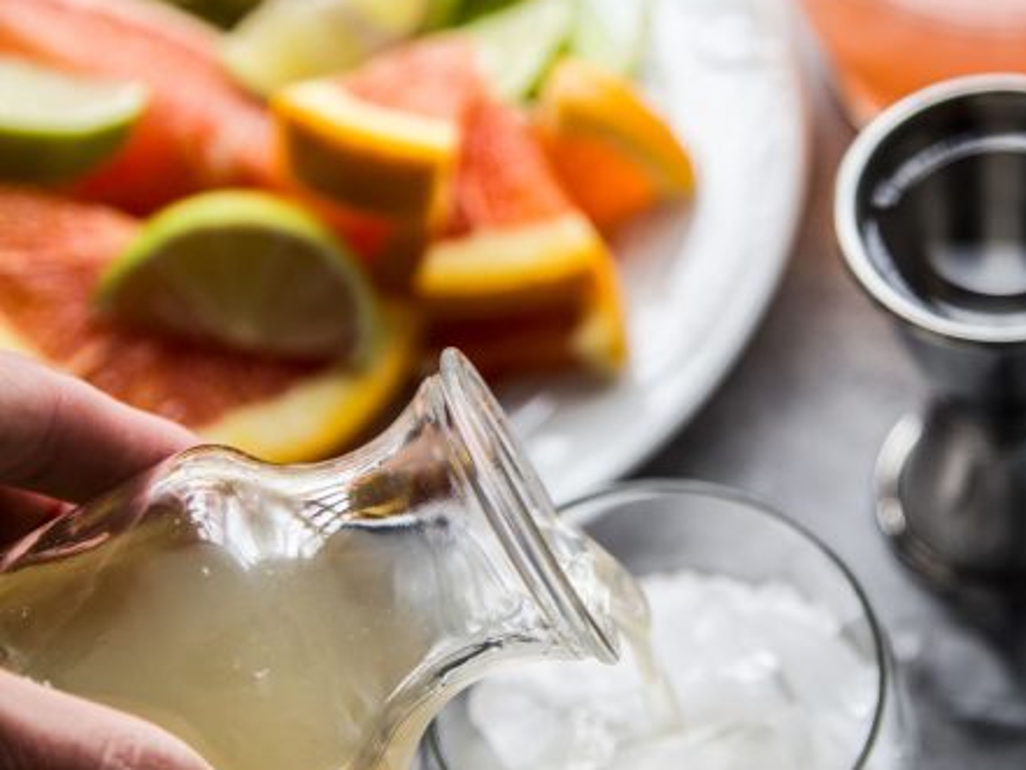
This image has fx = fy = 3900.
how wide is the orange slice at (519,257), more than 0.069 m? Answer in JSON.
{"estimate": false}

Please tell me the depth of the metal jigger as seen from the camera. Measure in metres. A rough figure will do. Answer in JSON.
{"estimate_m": 0.67}

